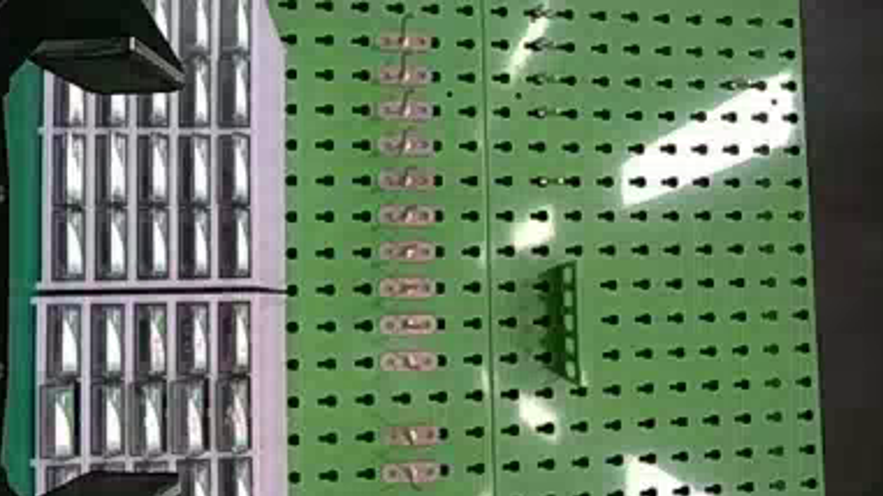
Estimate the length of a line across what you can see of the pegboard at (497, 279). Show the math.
True size ≈ 75.9 cm
Edge pixels: (291, 287), (810, 268)
Size in the image = √((810 - 291)² + (287 - 268)²) = 519 px
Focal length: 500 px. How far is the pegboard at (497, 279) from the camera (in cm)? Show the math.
Distance = focal length × true size / size in the image = 500 × 75.9 / 519 = 73.1 cm
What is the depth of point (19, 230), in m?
0.484
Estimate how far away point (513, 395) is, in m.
0.709
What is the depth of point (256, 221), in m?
0.526
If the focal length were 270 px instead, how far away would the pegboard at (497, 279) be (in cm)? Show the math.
Distance = focal length × true size / size in the image = 270 × 75.9 / 519 = 39.5 cm
